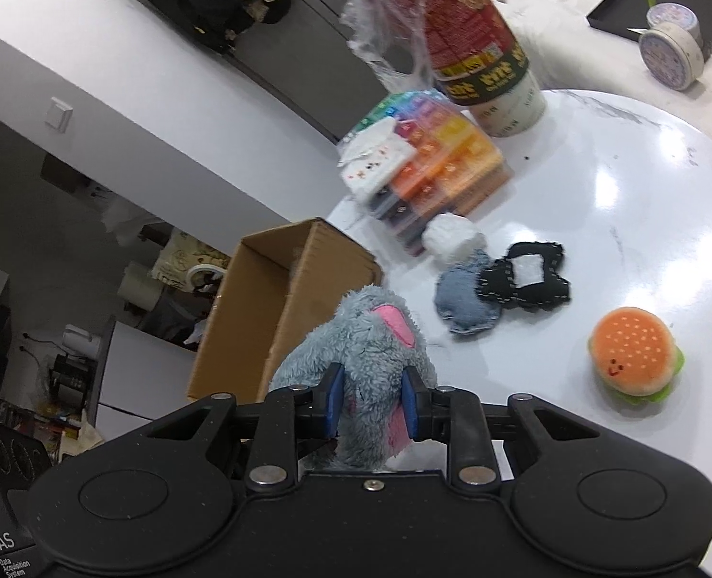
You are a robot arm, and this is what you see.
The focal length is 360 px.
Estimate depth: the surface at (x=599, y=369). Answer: about 166 mm
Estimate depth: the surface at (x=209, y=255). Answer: about 1160 mm
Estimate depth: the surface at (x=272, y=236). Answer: about 374 mm
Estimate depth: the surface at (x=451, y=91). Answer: about 302 mm
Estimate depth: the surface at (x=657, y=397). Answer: about 143 mm
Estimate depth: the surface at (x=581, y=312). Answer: about 213 mm
